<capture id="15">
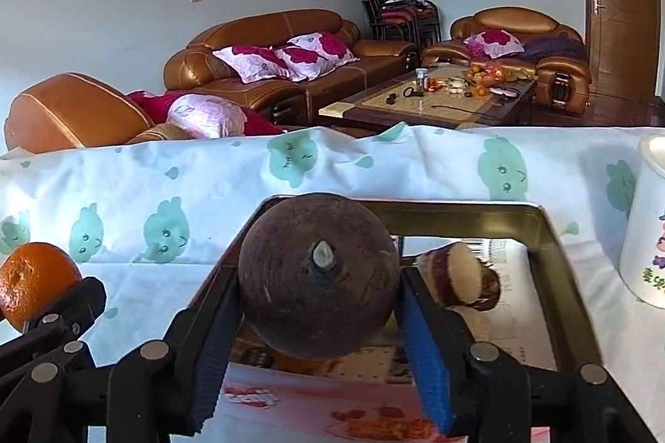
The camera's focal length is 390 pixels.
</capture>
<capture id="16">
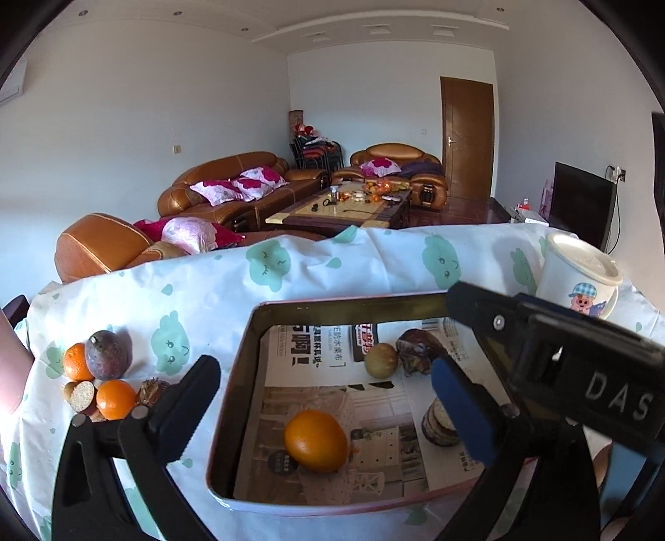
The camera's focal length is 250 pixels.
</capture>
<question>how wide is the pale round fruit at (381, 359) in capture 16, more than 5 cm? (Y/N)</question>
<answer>N</answer>
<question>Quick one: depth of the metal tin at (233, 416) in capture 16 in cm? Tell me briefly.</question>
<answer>The metal tin at (233, 416) in capture 16 sits about 13.1 cm away.</answer>
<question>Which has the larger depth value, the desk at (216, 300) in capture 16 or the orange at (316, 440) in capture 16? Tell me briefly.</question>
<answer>That would be the desk.</answer>
